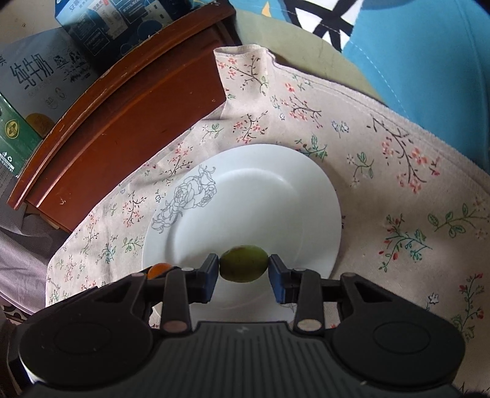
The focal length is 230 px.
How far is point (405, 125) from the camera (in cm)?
9.5
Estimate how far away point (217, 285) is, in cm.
18.6
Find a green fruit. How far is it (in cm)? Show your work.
Position in the image: (242, 264)
Opposite edges: (244, 245), (244, 282)
Size in pixels = 282 - 245 = 37 px
True size ≈ 2.3 cm
Depth = focal length * true size / size in pixels = 230 * 2.3 / 37 = 14.3 cm
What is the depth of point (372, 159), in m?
0.148
